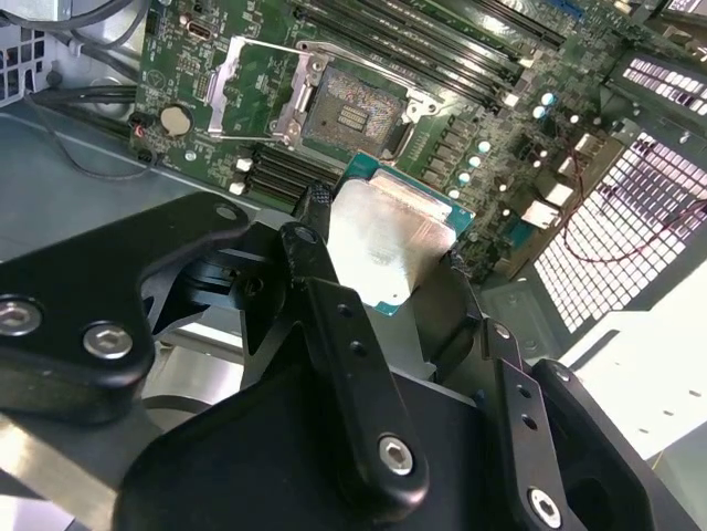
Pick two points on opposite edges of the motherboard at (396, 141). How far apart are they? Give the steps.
Actual size ~ 31.8 cm
Endpoints: (133, 141), (583, 141)
Size in pixels = 583 - 133 = 450 px
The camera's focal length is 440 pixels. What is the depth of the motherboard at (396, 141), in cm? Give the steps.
Distance = focal length * actual size / size in pixels = 440 * 31.8 / 450 = 31.1 cm
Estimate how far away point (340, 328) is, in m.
0.080
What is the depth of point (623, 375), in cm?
47.7
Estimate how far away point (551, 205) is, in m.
0.311
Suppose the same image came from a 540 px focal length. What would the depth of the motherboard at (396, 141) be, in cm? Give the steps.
Distance = focal length * actual size / size in pixels = 540 * 31.8 / 450 = 38.2 cm
